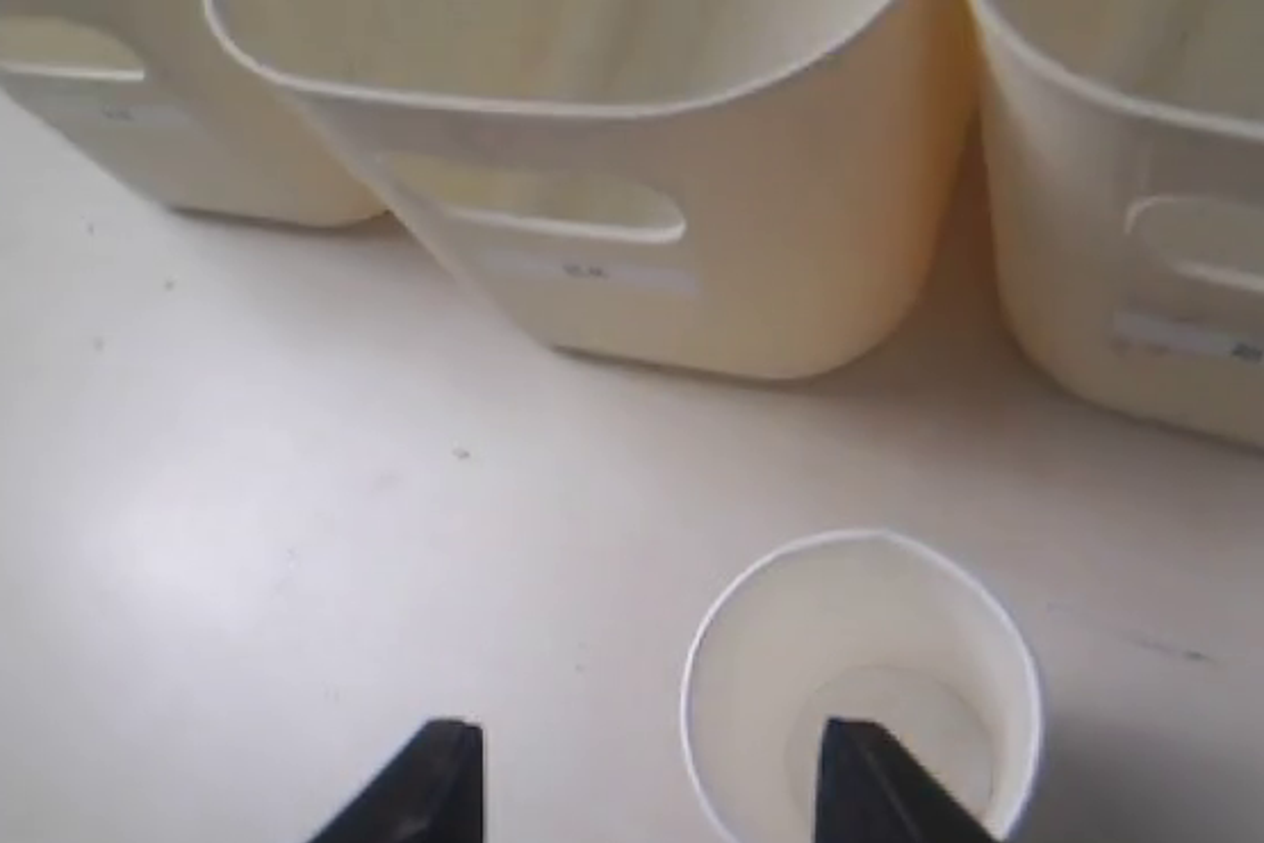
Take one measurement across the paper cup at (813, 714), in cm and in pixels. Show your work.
Actual size: about 7.0 cm
Endpoints: (686, 750), (1030, 654)
Size in pixels = sqrt((1030 - 686)^2 + (750 - 654)^2) = 357 px
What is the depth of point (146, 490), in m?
0.402
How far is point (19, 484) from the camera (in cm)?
42.0
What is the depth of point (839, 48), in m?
0.212
